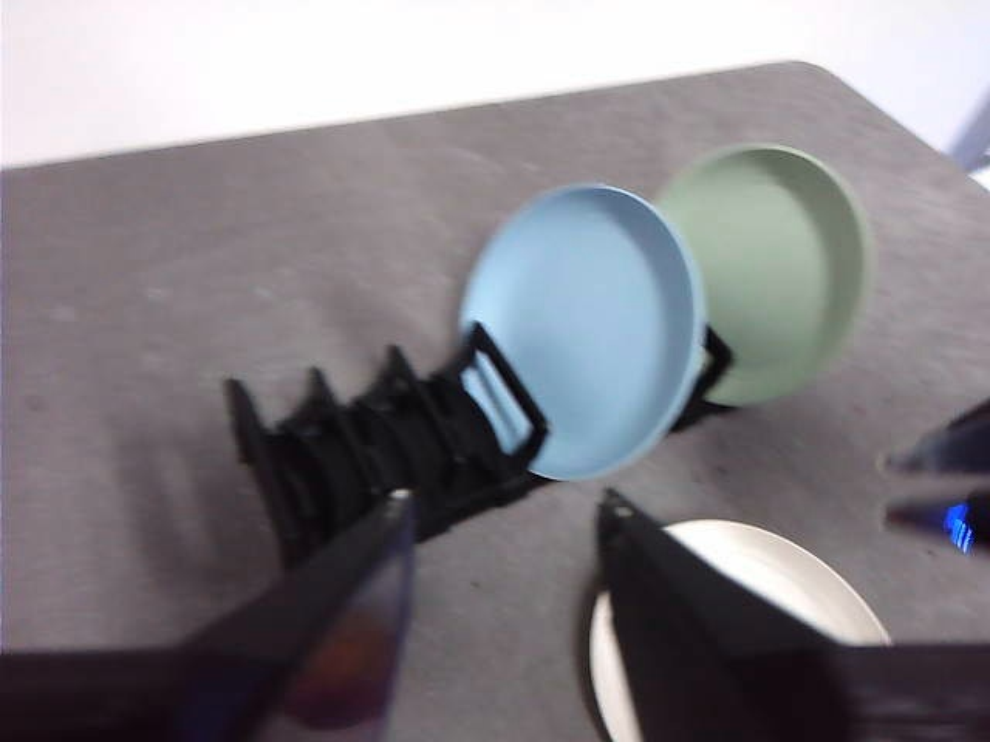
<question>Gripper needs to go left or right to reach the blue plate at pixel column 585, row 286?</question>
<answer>right</answer>
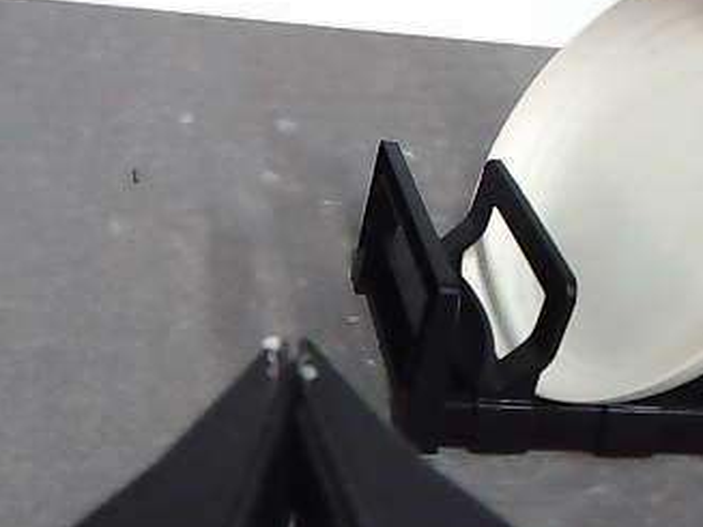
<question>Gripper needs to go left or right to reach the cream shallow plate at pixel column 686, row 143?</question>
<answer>right</answer>
